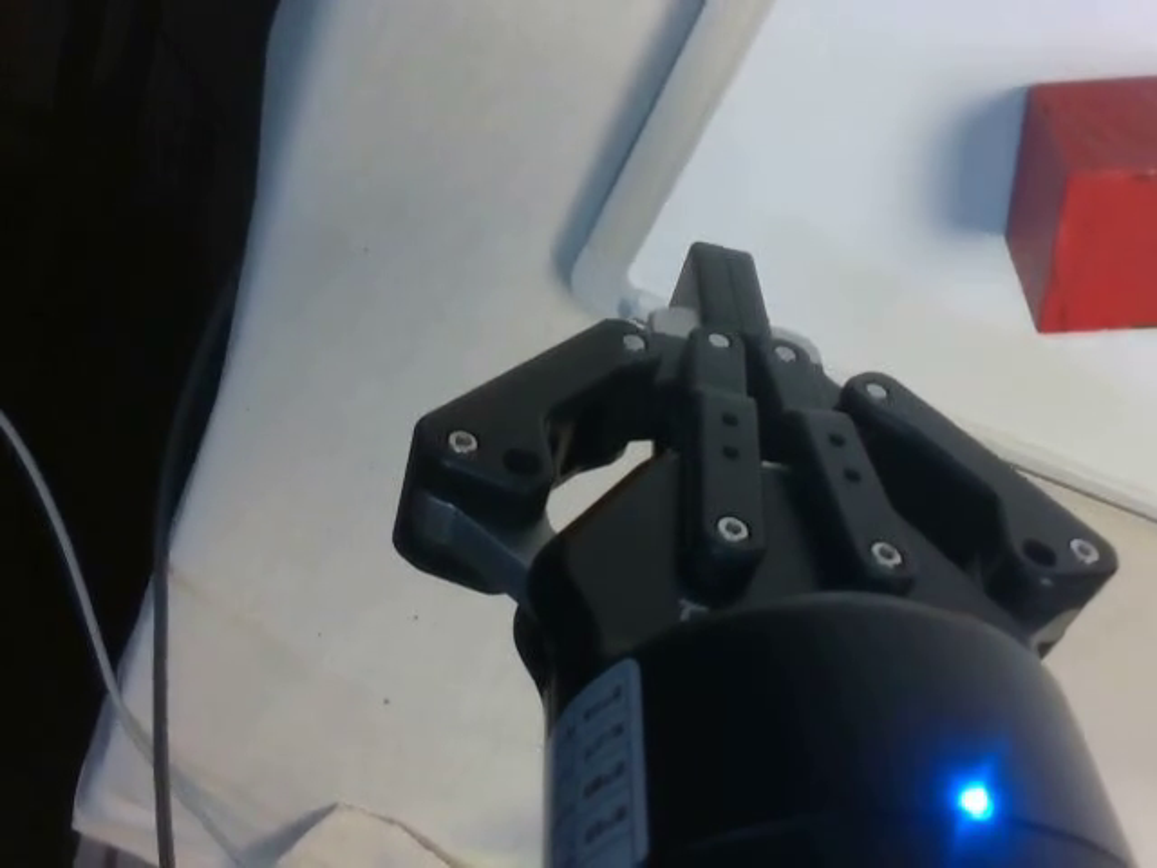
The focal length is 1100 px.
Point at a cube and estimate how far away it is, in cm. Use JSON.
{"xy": [1089, 207], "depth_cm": 27.5}
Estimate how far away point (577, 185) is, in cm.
34.8
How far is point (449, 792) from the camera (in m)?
0.606
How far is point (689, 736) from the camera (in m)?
0.110
